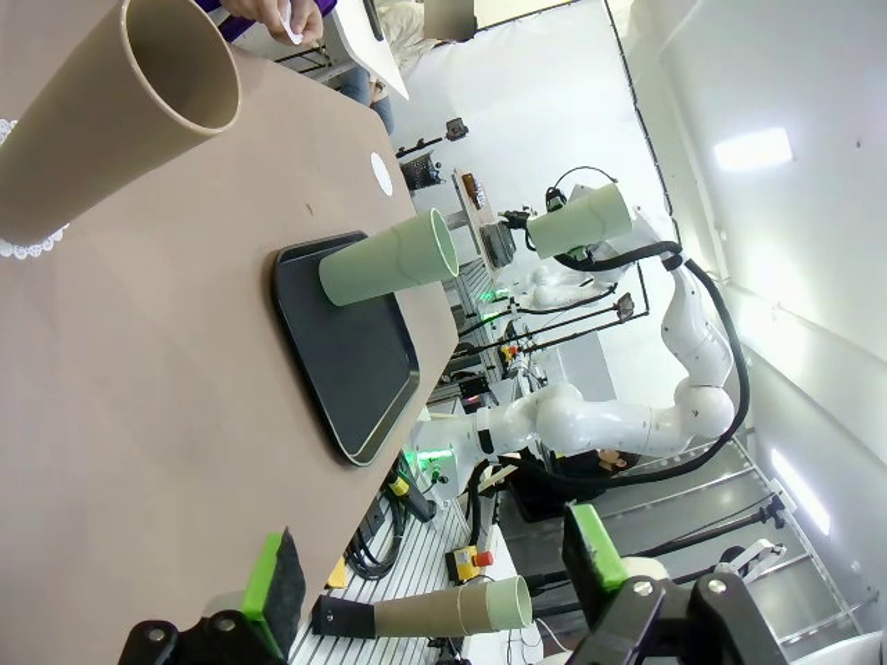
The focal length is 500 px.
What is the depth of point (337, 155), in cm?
80.5
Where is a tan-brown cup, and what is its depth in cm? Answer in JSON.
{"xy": [146, 89], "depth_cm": 15.0}
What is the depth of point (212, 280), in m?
0.400
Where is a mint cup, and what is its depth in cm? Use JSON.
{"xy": [410, 255], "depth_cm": 54.7}
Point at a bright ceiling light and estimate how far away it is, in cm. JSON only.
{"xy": [762, 148], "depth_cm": 248.6}
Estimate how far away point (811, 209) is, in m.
2.217
